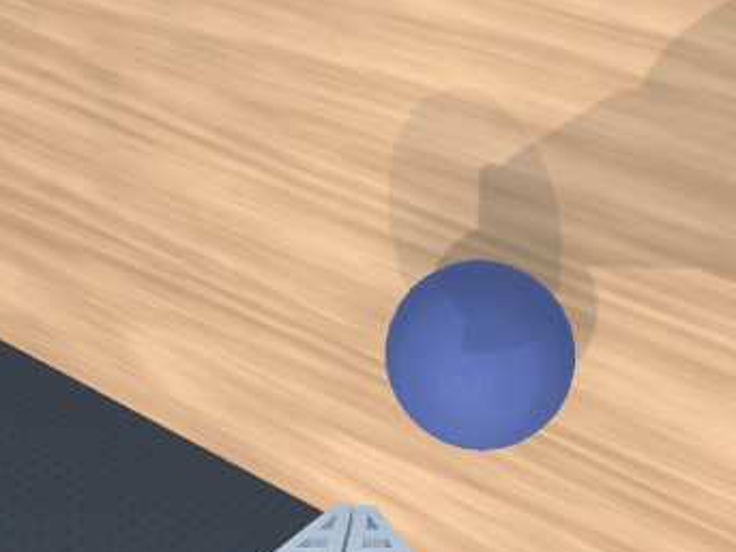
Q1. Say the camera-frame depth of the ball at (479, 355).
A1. ~16 cm

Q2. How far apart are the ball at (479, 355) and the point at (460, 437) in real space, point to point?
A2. ~3 cm

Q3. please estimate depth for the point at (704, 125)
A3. ~18 cm

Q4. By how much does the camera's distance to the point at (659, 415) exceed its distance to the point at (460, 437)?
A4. ~3 cm

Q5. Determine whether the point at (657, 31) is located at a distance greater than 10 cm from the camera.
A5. yep

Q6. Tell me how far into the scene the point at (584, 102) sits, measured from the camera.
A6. ~20 cm

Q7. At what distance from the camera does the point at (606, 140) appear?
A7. ~19 cm

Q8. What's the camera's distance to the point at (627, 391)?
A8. ~20 cm

